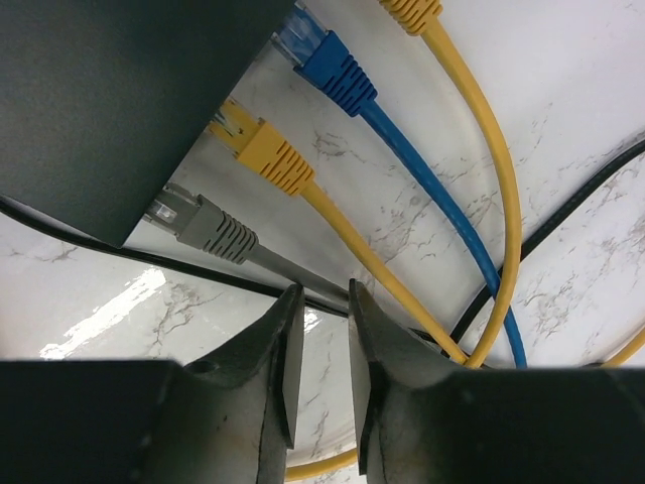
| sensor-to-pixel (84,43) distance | 7 centimeters |
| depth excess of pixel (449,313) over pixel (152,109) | 11 centimeters |
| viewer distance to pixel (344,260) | 16 centimeters |
